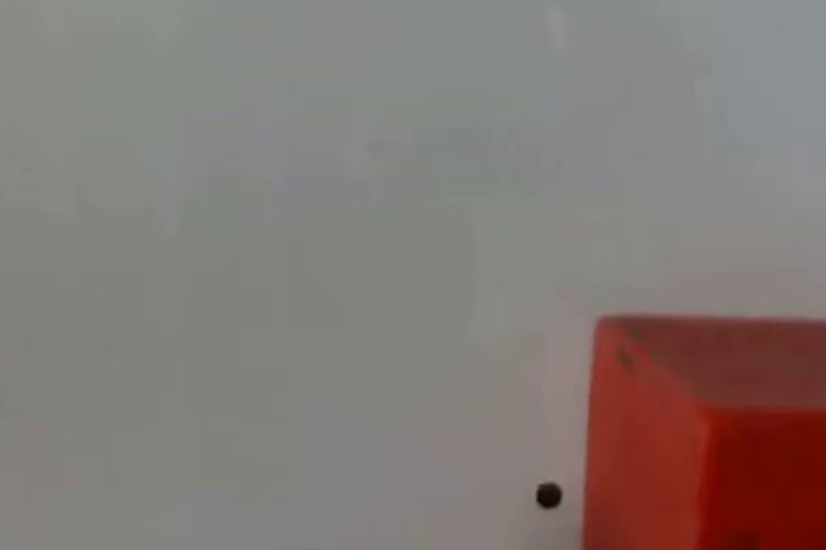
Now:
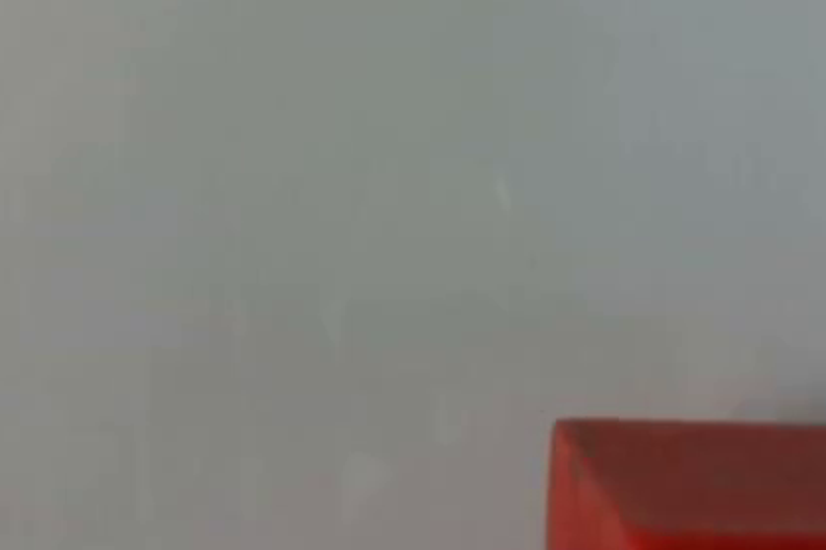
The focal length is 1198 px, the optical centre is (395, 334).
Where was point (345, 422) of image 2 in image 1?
[477, 170]
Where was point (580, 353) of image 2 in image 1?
[769, 107]
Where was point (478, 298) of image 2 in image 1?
[652, 29]
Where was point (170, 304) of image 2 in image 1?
[280, 8]
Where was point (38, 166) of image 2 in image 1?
out of view
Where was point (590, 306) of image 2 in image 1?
[788, 49]
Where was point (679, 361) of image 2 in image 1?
out of view
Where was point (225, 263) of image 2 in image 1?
out of view
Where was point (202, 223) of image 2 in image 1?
out of view
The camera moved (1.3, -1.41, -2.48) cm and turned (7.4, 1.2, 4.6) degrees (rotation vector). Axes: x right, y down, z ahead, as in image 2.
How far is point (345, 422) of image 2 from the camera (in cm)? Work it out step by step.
In image 1: (477, 170)
Lens distortion: small
Without the rotation = (477, 170) rotated by (-7.4, -1.2, -4.6) degrees = (444, 321)
Shift in y = 321 - 422 = -101 px
Pixels from centre = 321 - 334 = -13 px
Depth = (focal length * move down - pixels from centre * move ahead) / shift = (1198 * (-1.41) - (-13) * (-2.48)) / (-101) = (-1689.18 - 32.24) / (-101) = -1721.42 / (-101) = 17.0 cm
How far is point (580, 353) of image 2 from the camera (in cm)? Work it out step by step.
In image 1: (769, 107)
Lens distortion: small
Without the rotation = (769, 107) rotated by (-7.4, -1.2, -4.6) degrees = (723, 238)
Shift in x = 723 - 580 = 143 px
Pixels from centre = 723 - 395 = 328 px
Depth = (focal length * move right - pixels from centre * move ahead) / shift = (1198 * 1.3 - 328 * (-2.48)) / 143 = (1557.4 - (-813.44)) / 143 = 2370.84 / 143 = 16.6 cm
